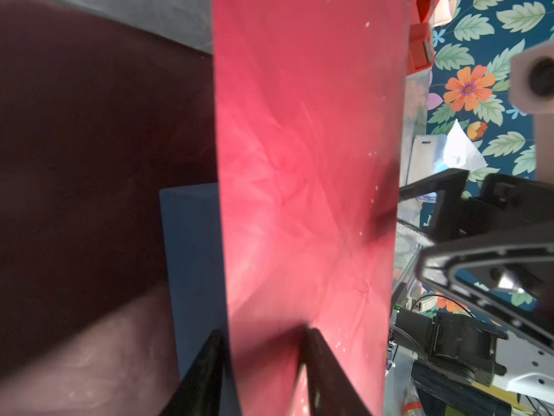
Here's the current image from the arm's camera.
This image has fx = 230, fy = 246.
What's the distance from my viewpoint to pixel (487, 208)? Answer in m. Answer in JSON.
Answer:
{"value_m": 0.173}
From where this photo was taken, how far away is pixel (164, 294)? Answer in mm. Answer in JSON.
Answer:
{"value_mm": 122}
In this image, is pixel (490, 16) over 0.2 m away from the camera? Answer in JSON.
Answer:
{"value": true}
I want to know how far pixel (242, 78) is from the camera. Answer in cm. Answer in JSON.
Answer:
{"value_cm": 5.4}
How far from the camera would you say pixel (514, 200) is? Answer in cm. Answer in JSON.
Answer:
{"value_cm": 15.8}
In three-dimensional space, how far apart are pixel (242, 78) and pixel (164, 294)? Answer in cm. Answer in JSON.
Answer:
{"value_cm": 11.2}
